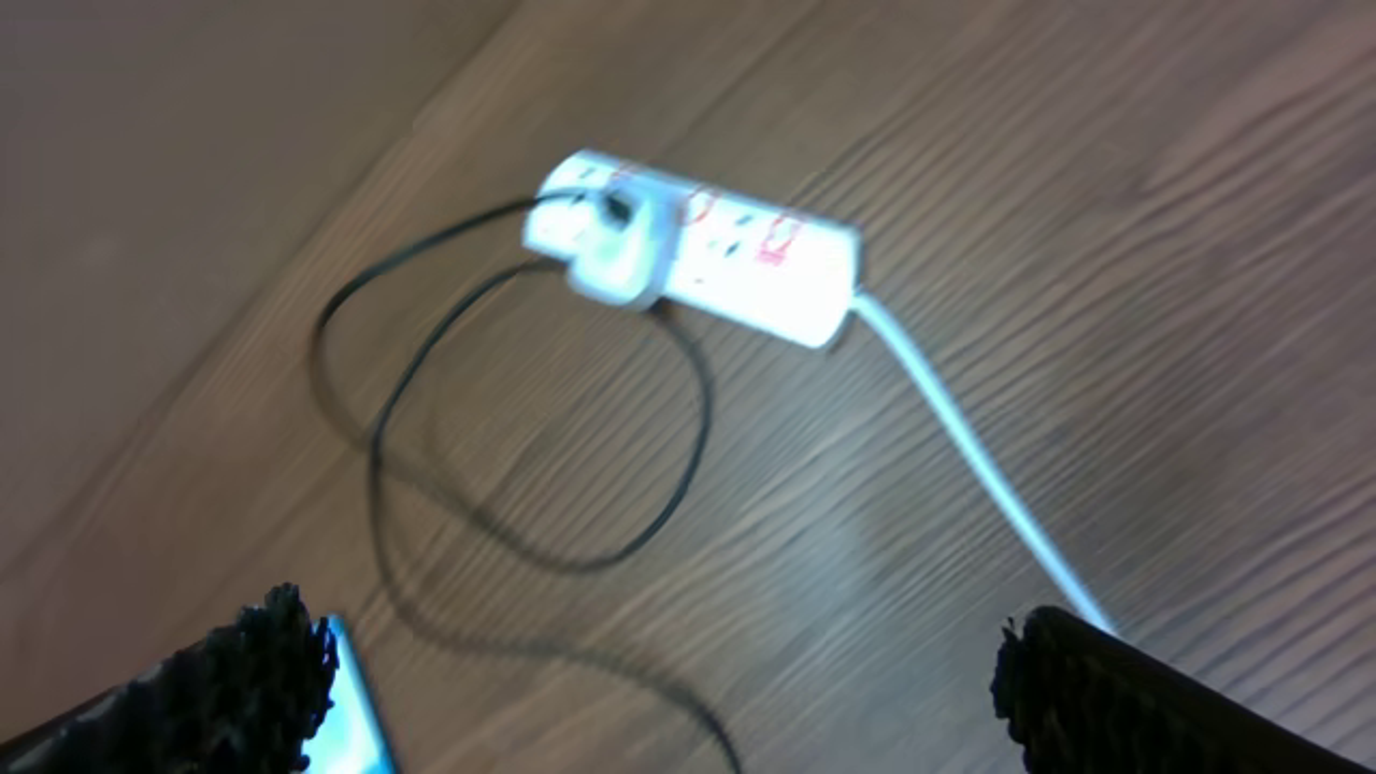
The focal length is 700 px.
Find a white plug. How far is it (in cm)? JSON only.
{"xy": [618, 269], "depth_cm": 38.3}
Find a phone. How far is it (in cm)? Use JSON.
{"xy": [340, 732], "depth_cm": 47.5}
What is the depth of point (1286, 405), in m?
0.321
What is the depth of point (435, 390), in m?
0.484
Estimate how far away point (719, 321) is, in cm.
41.8
